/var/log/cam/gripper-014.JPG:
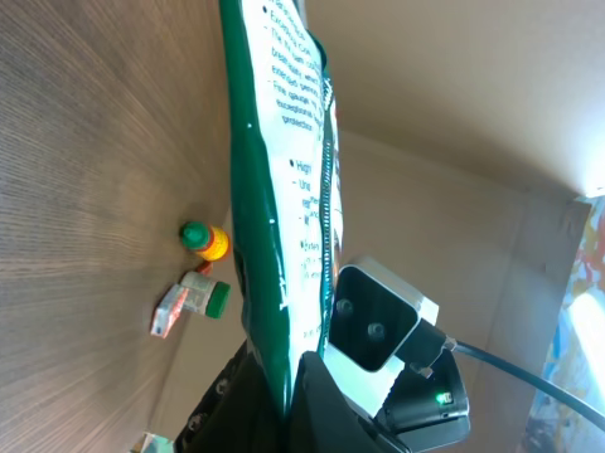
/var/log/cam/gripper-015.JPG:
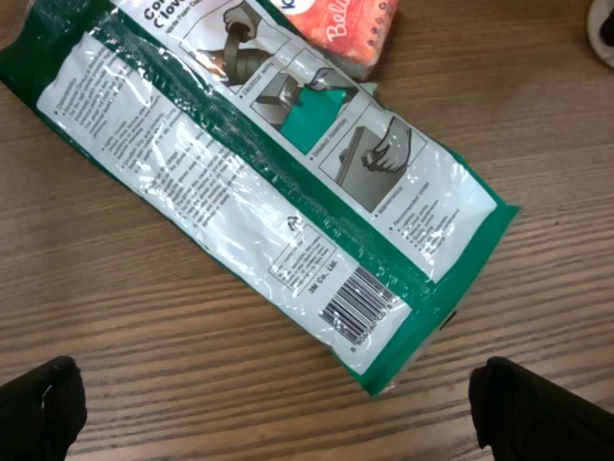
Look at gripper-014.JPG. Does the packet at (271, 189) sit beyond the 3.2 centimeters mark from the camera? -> Yes.
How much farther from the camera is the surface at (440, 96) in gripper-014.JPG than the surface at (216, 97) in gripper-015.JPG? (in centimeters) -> 44.2 centimeters.
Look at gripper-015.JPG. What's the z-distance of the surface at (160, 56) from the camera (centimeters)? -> Around 20.7 centimeters.
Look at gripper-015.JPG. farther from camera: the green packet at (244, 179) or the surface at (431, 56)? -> The surface at (431, 56).
